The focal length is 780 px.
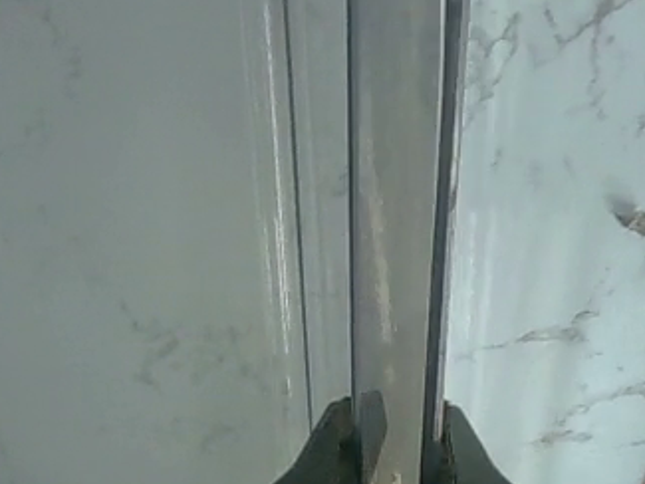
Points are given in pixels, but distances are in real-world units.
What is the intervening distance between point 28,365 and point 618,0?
20.5 centimetres

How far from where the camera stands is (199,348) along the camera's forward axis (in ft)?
0.769

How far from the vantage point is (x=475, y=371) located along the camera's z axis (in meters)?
0.209

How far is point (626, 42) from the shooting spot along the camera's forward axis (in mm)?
165

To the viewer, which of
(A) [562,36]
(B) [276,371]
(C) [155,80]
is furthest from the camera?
(B) [276,371]

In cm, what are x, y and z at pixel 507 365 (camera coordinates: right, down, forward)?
(5.0, 3.4, 20.5)

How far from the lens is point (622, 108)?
0.558ft

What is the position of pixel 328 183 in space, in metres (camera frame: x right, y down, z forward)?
(0.002, -0.014, 0.199)

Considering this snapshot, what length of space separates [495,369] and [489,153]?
0.199ft

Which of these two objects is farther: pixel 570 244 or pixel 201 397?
pixel 201 397

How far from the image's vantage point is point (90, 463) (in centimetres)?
27.0

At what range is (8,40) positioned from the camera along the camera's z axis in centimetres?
21.1

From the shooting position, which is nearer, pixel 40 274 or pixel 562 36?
pixel 562 36

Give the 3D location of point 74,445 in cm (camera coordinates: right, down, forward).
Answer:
(-8.4, 7.0, 26.9)

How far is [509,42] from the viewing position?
17.3cm

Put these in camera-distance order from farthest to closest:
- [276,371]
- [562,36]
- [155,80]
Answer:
1. [276,371]
2. [155,80]
3. [562,36]

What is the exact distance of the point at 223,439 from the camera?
0.811 ft

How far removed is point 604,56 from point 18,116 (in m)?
0.151

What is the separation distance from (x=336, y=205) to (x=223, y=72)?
4.2 cm

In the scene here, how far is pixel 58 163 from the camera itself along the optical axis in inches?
8.76

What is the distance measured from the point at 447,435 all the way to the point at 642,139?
9.1 cm

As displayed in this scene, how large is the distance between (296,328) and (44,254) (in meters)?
0.078

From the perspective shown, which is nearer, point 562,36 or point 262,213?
point 562,36
